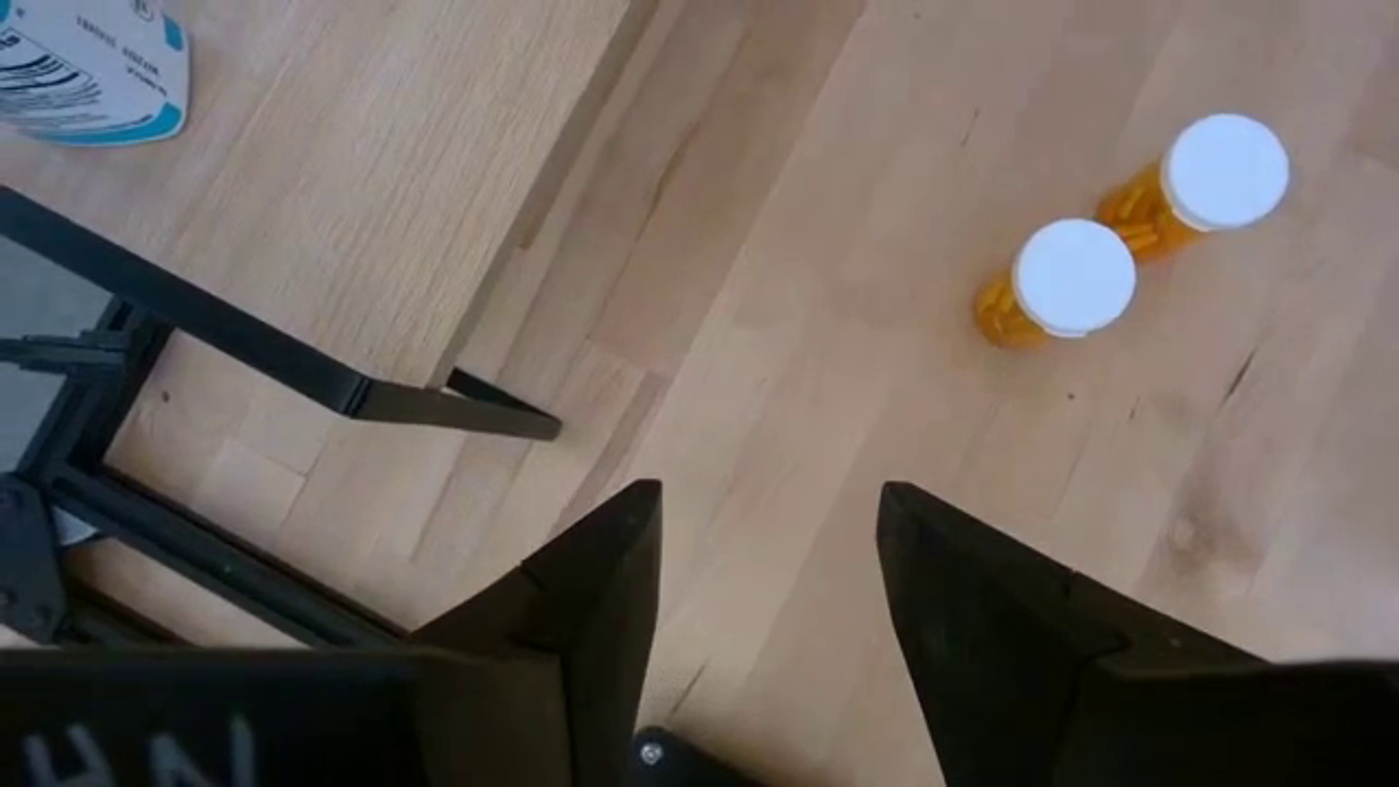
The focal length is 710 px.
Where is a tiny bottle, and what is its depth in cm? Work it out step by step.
Pixel: (1212, 186)
Endpoints: (1167, 154), (1230, 229)
Apparent size = sqrt((1230 - 1167)^2 + (229 - 154)^2) = 98 px
Real size ≈ 3.7 cm
Distance = focal length * real size / apparent size = 710 * 3.7 / 98 = 26.8 cm
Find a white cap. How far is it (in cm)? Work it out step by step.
Pixel: (1076, 269)
Endpoints: (1033, 236), (1115, 318)
Apparent size = sqrt((1115 - 1033)^2 + (318 - 236)^2) = 116 px
Real size ≈ 4.3 cm
Distance = focal length * real size / apparent size = 710 * 4.3 / 116 = 26.3 cm
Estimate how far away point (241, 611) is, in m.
0.33
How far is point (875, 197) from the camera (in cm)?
33.7
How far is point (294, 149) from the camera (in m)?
0.20
